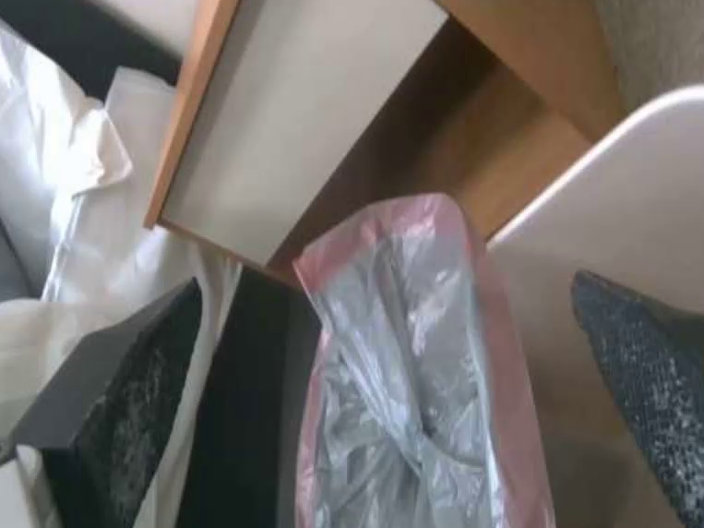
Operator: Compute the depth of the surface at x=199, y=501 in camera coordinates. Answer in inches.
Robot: 24.3 in
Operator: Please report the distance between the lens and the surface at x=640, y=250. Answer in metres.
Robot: 0.247 m
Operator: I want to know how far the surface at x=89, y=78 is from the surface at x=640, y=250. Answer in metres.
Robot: 0.800 m
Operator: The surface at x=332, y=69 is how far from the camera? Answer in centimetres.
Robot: 41.6 cm
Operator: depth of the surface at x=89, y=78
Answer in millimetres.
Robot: 733 mm
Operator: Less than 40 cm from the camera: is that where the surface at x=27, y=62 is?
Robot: no
